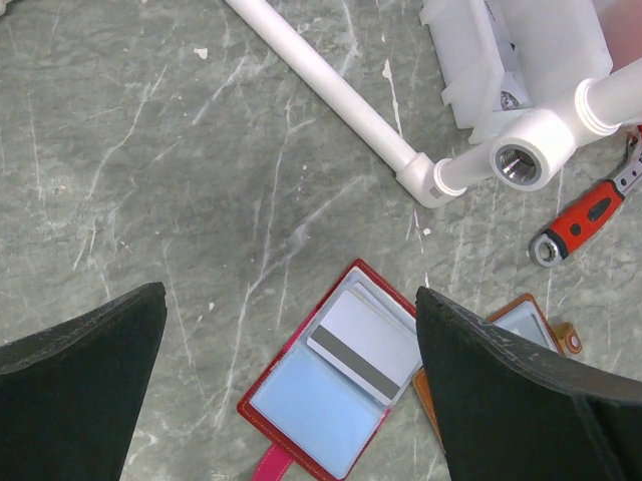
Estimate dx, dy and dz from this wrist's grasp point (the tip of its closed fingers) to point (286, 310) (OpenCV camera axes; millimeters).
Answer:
(-18, 39, 208)

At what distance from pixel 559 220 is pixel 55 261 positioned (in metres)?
0.454

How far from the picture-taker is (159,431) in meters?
0.314

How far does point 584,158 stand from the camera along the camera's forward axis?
47.9 cm

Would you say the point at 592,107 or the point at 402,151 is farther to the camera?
the point at 402,151

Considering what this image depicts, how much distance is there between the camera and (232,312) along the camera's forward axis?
0.344 meters

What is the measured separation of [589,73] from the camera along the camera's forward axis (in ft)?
1.322

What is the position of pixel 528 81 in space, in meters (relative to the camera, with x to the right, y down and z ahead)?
(0.221, -0.170, 0.467)

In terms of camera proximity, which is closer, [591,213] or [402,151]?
[402,151]

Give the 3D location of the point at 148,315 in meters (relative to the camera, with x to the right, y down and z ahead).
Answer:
(-0.054, 0.023, 0.132)

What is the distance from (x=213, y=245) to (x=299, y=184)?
92 mm

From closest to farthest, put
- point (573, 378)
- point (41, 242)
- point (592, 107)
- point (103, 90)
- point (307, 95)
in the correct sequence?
point (573, 378), point (592, 107), point (41, 242), point (103, 90), point (307, 95)

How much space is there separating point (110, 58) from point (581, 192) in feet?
1.571

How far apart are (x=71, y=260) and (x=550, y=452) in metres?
0.337

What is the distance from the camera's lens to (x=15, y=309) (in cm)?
30.2

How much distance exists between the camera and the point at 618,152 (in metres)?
0.494

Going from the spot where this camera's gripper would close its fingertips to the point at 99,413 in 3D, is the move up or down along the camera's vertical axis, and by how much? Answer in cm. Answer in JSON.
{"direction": "down", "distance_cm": 2.3}

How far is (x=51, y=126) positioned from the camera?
33.3 cm

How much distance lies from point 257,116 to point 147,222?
0.133 meters

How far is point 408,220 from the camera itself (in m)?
0.404

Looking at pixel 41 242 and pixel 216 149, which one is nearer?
pixel 41 242

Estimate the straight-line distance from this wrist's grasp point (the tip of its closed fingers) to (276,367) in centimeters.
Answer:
20.8

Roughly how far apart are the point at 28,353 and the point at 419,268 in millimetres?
347

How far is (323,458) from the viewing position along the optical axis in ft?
1.092

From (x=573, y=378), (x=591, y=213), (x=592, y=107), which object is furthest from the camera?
(x=591, y=213)

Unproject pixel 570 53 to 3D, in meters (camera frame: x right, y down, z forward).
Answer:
(0.236, -0.177, 0.415)

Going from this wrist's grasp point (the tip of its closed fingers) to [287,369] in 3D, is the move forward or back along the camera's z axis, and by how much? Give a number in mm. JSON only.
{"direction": "forward", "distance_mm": 190}
